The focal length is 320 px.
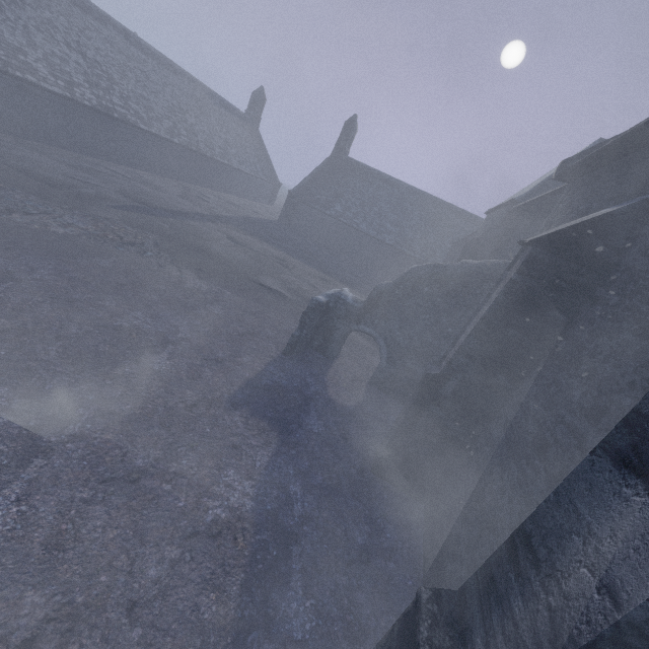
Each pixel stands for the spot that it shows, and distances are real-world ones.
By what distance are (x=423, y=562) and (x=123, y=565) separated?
13.3ft

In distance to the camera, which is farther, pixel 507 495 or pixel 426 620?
pixel 507 495

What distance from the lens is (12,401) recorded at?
4406 mm

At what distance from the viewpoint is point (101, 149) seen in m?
22.5

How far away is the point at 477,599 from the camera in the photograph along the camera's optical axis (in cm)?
175

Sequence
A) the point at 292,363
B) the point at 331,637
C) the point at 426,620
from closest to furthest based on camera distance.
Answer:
the point at 426,620, the point at 331,637, the point at 292,363

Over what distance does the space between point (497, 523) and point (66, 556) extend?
15.1ft

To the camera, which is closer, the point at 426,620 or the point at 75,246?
the point at 426,620

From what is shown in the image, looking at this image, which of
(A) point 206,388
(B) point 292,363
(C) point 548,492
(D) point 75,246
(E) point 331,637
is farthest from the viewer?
(D) point 75,246

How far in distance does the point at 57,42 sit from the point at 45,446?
89.7ft

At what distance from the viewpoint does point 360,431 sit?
7.23 m

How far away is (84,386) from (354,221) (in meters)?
29.9

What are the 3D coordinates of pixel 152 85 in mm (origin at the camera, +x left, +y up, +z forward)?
(14285, 19847, 26969)

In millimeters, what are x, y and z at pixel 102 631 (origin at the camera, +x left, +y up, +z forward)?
(1972, -2731, 2889)

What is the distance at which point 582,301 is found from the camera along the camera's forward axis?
4543 millimetres

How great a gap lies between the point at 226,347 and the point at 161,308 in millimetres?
2001

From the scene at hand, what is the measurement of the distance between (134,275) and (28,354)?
14.6 feet

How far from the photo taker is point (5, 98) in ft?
55.6

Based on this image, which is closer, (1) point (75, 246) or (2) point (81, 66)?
(1) point (75, 246)

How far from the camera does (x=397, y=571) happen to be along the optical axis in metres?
4.62

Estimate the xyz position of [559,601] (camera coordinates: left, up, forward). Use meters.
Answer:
(-0.95, -1.12, 1.31)

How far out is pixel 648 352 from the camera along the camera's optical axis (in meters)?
3.01

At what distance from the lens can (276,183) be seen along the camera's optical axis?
149 ft
